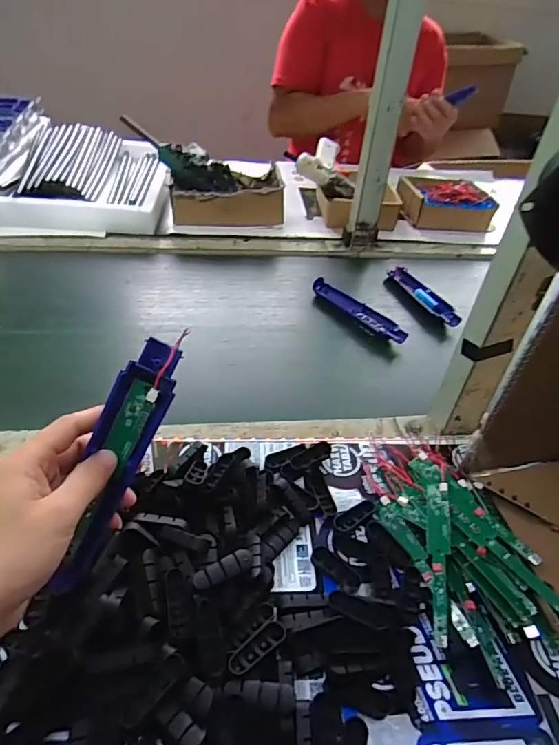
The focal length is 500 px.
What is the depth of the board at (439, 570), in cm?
42.0
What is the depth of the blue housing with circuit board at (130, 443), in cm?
34.2
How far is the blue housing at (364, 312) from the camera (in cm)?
75.1
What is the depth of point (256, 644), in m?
0.35
